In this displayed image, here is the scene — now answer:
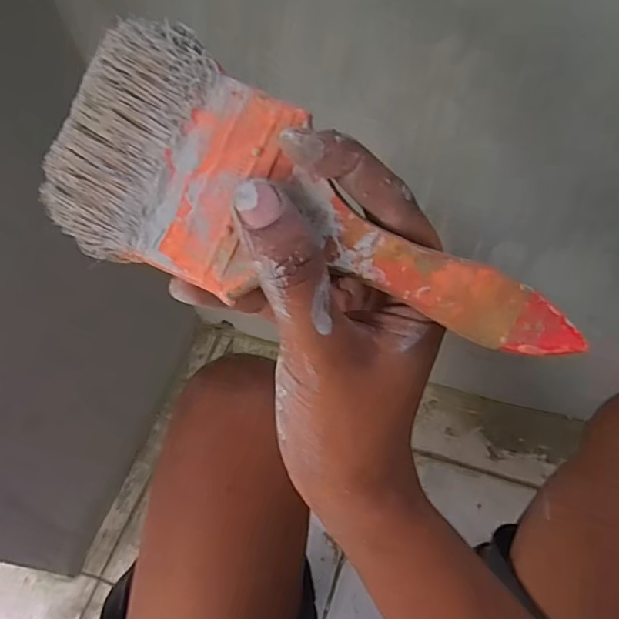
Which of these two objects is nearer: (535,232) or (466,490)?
(535,232)

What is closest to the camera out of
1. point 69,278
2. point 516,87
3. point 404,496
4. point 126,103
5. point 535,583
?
point 126,103

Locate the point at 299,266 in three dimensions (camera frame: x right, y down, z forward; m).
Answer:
(-0.003, -0.013, 0.164)

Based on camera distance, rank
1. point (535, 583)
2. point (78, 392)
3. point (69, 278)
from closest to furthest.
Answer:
point (535, 583)
point (69, 278)
point (78, 392)

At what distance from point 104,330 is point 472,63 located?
481mm

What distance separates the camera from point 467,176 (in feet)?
1.633

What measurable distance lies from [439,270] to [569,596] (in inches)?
11.18

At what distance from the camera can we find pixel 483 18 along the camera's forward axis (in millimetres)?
389

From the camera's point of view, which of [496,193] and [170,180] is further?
[496,193]

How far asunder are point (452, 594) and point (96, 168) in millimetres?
204

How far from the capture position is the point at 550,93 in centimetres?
42.3

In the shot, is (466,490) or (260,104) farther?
(466,490)

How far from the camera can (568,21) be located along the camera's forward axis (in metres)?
0.388

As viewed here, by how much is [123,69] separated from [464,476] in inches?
28.30

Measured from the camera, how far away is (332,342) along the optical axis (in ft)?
0.576

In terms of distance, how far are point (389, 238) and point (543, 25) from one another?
31.4 cm

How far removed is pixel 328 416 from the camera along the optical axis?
180mm

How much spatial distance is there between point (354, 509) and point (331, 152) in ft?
0.414

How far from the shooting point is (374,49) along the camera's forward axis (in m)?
0.423

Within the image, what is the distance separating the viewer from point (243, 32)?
0.438 meters

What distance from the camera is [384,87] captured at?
17.14 inches

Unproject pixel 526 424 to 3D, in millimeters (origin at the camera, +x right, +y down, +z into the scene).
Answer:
(303, 161, 752)

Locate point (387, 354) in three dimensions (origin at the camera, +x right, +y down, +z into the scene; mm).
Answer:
(27, 16, 186)
